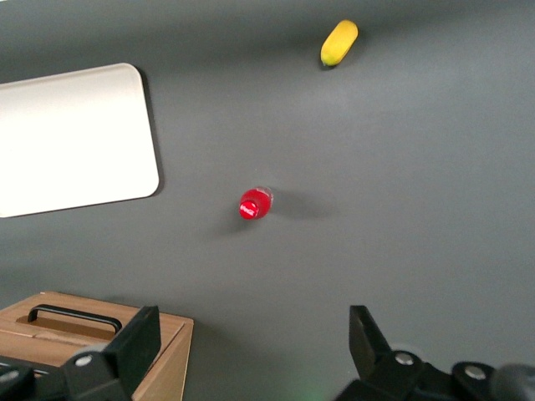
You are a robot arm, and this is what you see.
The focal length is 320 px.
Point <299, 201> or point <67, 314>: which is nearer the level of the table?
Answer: Point <299, 201>.
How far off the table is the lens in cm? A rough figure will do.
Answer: 65 centimeters.
